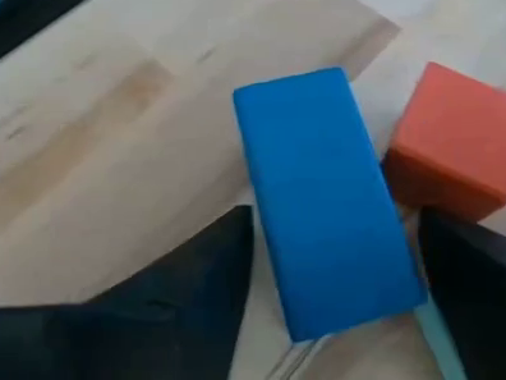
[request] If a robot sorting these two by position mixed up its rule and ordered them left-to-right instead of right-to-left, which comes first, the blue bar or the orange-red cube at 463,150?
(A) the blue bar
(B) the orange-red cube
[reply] (A) the blue bar
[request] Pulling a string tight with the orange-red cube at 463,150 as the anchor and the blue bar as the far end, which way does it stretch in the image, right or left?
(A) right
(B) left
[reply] (B) left
